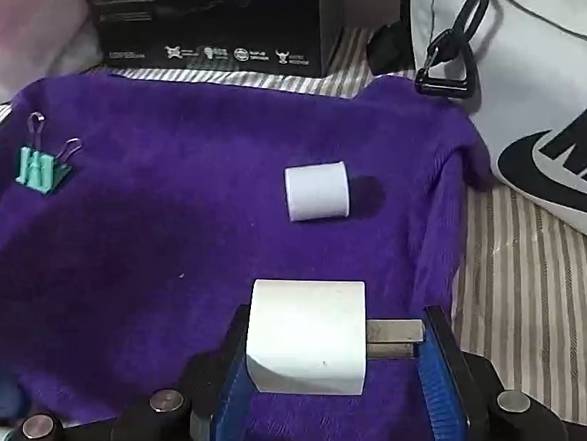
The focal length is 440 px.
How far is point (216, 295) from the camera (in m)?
0.213
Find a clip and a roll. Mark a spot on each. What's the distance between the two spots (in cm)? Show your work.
Clip: at (43, 166), depth ~ 25.4 cm
Roll: at (317, 191), depth ~ 22.5 cm
Offset in the image plane ~ 19.5 cm
Depth offset = 25.4 - 22.5 = 2.9 cm
Distance = sqrt(offset in the image plane**2 + depth offset**2) = sqrt(19.5**2 + 2.9**2) = 19.7 cm
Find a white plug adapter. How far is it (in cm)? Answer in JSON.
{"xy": [308, 338], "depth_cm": 9.9}
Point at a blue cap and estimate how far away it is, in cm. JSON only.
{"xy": [3, 391], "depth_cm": 14.4}
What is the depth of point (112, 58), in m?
0.352
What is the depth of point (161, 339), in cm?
19.6
